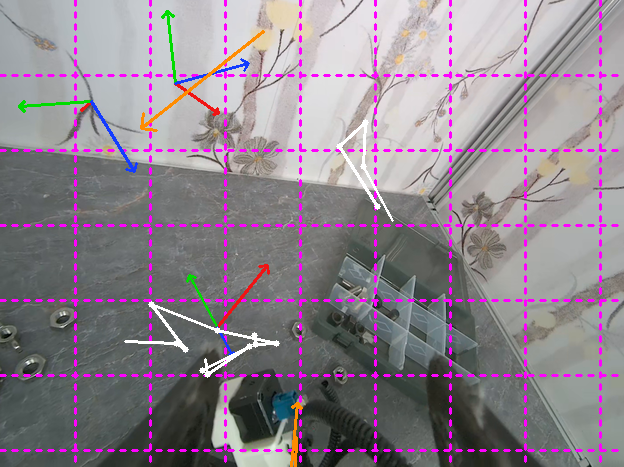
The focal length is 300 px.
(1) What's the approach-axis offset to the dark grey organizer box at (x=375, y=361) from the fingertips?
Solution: 24.6 cm
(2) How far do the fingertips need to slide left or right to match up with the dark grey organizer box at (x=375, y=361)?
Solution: 8.5 cm to the right
